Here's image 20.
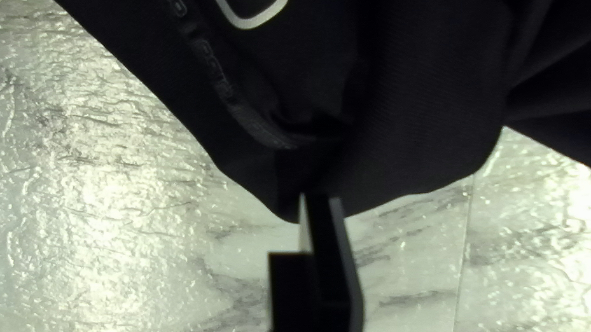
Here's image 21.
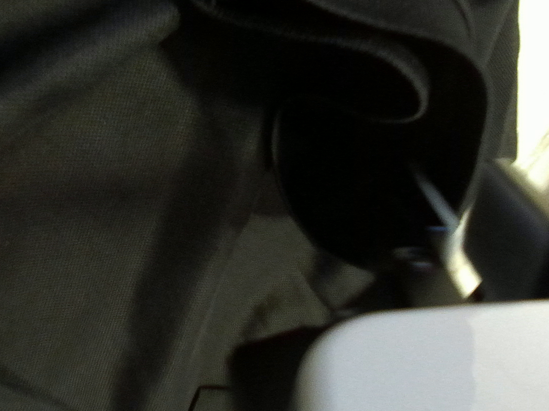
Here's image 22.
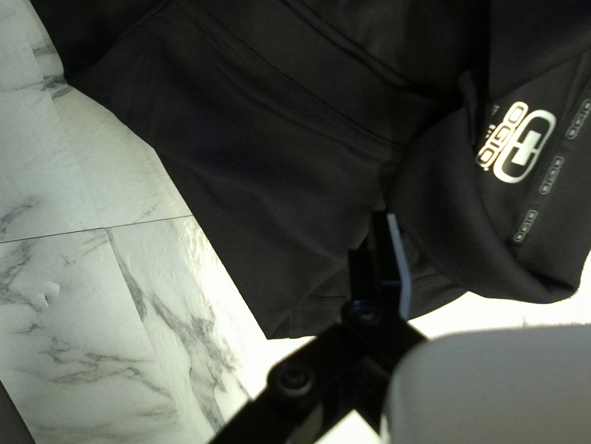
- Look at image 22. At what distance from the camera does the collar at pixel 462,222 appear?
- Roughly 23.7 cm
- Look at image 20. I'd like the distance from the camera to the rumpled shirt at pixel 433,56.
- Roughly 21.1 cm
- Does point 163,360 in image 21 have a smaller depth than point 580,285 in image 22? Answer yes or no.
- Yes
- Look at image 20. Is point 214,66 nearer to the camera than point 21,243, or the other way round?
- Point 214,66
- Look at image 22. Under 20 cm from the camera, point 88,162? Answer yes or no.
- No
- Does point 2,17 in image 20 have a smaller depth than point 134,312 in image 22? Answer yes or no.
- Yes
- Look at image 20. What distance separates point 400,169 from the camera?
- Roughly 22.7 cm
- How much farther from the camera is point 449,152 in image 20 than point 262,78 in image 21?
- 7.3 cm
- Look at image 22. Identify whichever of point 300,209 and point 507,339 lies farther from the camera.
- Point 300,209
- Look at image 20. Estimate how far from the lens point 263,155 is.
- Roughly 26.7 cm
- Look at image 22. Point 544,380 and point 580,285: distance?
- Roughly 24.9 cm
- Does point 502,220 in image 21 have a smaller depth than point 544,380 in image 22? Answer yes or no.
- No
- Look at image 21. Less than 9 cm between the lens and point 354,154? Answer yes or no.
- No
